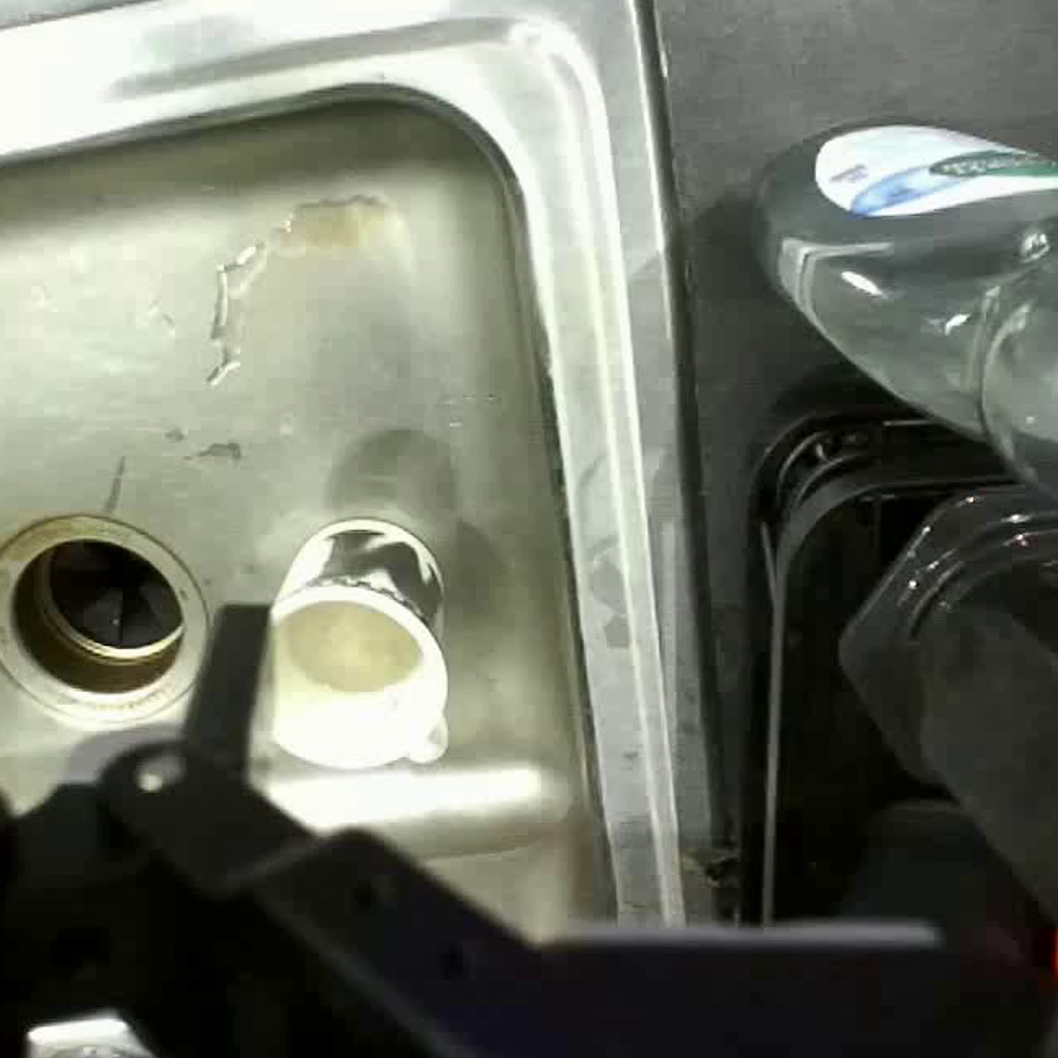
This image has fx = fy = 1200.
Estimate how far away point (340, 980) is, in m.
0.082
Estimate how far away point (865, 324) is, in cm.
26.8
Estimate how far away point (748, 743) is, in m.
0.415
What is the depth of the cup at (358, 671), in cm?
52.0
